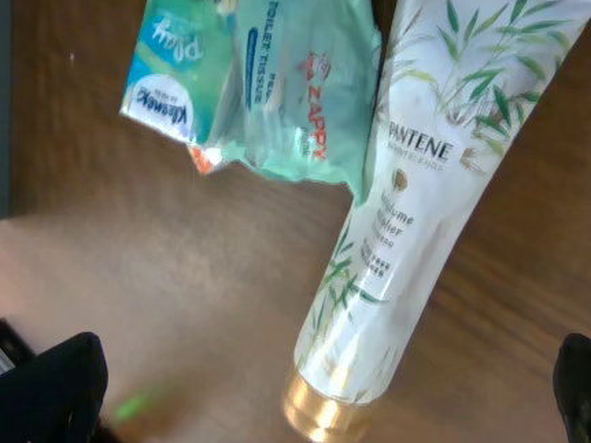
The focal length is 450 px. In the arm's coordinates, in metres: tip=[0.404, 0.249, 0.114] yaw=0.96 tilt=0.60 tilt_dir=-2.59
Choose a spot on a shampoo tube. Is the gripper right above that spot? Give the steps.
Shampoo tube: at (439, 211)
Where the gripper would land: (458, 243)
Offset right in the picture ≈ -0.005 m
Offset up in the picture ≈ 0.015 m
Picture right, in the arm's axes = (cos(yaw), sin(yaw)) = (cos(0.96), sin(0.96)) = (0.574, 0.819)
Picture up, in the arm's axes = (-sin(yaw), cos(yaw)) = (-0.819, 0.574)
Move = offset right × picture right + offset up × picture up = -0.005 × (0.574, 0.819) + 0.015 × (-0.819, 0.574) = (-0.015, 0.005) m
Target = tip + move = (0.404, 0.249) + (-0.015, 0.005) = (0.389, 0.254) m
Distance to move = √((-0.015)² + 0.005²) = 0.016 m
Lined up (within 0.02 m)? 0.016 < 0.02, so yes
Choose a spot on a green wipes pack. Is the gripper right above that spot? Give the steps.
Green wipes pack: at (299, 74)
Where the gripper would land: (458, 243)
Offset right in the picture ≈ -0.063 m
Offset up in the picture ≈ 0.066 m
Picture right, in the arm's axes = (cos(yaw), sin(yaw)) = (cos(0.96), sin(0.96)) = (0.574, 0.819)
Picture up, in the arm's axes = (-sin(yaw), cos(yaw)) = (-0.819, 0.574)
Move = offset right × picture right + offset up × picture up = -0.063 × (0.574, 0.819) + 0.066 × (-0.819, 0.574) = (-0.090, -0.014) m
Target = tip + move = (0.404, 0.249) + (-0.090, -0.014) = (0.314, 0.235) m
Distance to move = √((-0.090)² + (-0.014)²) = 0.091 m
Lined up (within 0.02 m)? 0.091 ≥ 0.02, so no
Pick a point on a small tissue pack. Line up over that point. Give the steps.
Small tissue pack: at (170, 67)
Where the gripper would land: (458, 243)
Offset right in the picture ≈ -0.132 m
Offset up in the picture ≈ 0.070 m
Picture right, in the arm's axes = (cos(yaw), sin(yaw)) = (cos(0.96), sin(0.96)) = (0.574, 0.819)
Picture up, in the arm's axes = (-sin(yaw), cos(yaw)) = (-0.819, 0.574)
Move = offset right × picture right + offset up × picture up = -0.132 × (0.574, 0.819) + 0.070 × (-0.819, 0.574) = (-0.133, -0.068) m
Target = tip + move = (0.404, 0.249) + (-0.133, -0.068) = (0.271, 0.181) m
Distance to move = √((-0.133)² + (-0.068)²) = 0.149 m
Lined up before moving (within 0.02 m)? 0.149 ≥ 0.02, so no
